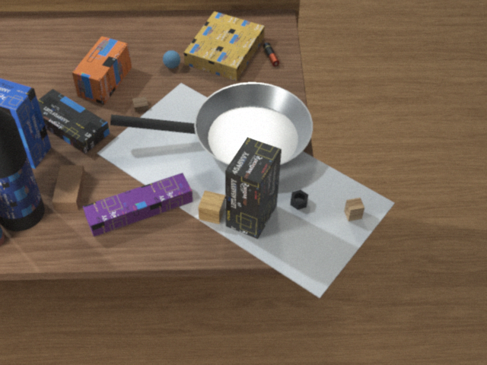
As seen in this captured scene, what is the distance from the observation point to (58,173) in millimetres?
1377

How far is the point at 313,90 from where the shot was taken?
2734mm

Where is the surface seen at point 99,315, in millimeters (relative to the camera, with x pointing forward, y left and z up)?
(2120, 431, -397)

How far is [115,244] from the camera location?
4.287 feet

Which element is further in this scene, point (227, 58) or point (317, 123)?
point (317, 123)

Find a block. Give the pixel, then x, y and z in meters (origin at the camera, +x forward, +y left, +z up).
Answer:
[140, 103], at (1.514, 0.220, 0.168)

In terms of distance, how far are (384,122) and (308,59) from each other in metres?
0.43

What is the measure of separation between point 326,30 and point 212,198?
71.43 inches

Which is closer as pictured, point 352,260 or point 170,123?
point 170,123

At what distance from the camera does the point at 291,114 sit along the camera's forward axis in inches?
58.96

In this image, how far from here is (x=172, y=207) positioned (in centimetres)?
134.9

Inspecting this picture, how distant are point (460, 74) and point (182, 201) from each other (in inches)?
71.16

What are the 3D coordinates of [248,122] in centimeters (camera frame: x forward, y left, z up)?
(149.5, -1.0, 12.7)

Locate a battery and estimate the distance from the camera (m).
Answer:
(271,54), 1.614 m

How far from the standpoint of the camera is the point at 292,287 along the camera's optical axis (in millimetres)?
2188

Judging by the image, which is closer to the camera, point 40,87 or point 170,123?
point 170,123

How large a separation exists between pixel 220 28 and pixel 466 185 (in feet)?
3.99

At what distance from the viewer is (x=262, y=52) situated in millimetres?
1645

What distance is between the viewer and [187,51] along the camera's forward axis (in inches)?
62.43
